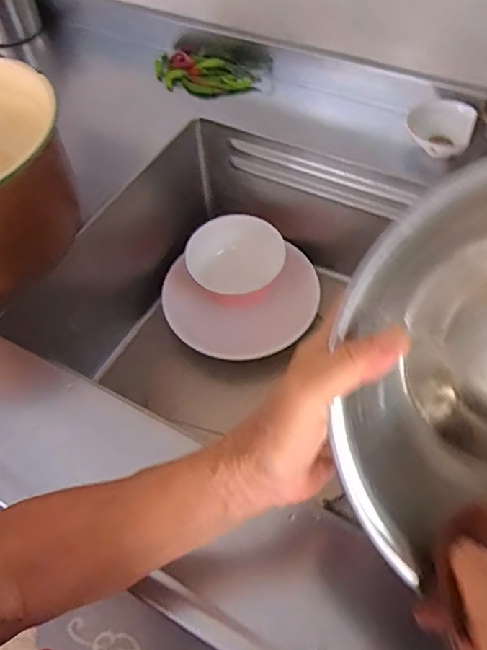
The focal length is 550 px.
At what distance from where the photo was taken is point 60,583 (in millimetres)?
323

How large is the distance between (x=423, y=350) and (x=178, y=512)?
18.3 cm

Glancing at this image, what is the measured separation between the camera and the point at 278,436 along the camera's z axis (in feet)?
0.877

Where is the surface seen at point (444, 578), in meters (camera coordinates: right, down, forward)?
(0.092, 0.114, 0.266)

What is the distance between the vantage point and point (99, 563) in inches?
12.55

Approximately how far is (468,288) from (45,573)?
0.297 meters

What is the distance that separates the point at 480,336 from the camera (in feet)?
1.155

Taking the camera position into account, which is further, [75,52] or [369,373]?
[75,52]

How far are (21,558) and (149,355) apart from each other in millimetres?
430

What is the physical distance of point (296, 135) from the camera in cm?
73.3

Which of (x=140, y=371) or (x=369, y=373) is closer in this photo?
(x=369, y=373)

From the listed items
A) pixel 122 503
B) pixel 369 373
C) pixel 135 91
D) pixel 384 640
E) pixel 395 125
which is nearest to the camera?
pixel 369 373

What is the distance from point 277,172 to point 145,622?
2.685 feet

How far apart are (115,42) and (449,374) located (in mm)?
711

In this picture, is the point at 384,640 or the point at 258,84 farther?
the point at 258,84

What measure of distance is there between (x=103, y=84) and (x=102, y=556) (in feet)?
2.270

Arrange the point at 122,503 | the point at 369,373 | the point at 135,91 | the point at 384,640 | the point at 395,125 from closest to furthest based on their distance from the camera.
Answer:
the point at 369,373
the point at 122,503
the point at 384,640
the point at 395,125
the point at 135,91

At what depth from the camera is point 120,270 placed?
736mm

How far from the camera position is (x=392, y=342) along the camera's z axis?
25.4cm

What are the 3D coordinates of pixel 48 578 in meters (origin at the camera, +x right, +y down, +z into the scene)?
(-0.106, 0.136, 0.323)

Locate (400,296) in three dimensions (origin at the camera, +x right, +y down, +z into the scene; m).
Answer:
(0.099, -0.019, 0.344)

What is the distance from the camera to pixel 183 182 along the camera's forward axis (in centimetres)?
72.0

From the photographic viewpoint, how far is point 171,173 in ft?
2.298
